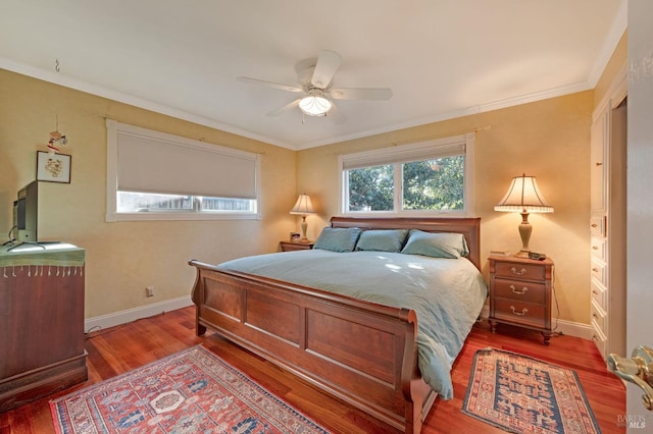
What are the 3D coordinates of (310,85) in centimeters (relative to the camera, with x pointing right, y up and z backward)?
(-13, 113, -237)

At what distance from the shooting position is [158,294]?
10.8 ft

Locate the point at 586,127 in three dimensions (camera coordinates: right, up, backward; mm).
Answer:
(2511, 863, -2686)

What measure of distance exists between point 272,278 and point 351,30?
1.89 meters

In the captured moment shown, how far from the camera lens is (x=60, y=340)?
195 centimetres

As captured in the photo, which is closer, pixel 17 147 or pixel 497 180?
pixel 17 147

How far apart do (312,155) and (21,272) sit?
149 inches

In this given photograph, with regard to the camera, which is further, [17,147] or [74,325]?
[17,147]

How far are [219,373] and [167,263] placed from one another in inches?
71.6

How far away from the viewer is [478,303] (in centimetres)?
260

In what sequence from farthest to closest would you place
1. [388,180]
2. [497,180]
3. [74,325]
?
[388,180]
[497,180]
[74,325]

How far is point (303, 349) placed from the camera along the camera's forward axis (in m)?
1.90

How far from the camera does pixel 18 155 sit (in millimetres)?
2410

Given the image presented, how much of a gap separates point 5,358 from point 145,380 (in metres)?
0.81

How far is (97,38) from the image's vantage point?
6.70ft

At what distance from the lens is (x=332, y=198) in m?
4.57

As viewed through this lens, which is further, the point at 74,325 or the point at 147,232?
the point at 147,232

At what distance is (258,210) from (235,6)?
2.97 metres

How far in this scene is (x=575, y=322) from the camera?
9.05 feet

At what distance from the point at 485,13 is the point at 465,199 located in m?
2.03

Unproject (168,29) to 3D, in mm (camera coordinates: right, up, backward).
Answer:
(-1109, 1324, -1953)

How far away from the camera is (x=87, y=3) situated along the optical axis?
1721 millimetres

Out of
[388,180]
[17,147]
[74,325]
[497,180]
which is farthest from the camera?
[388,180]
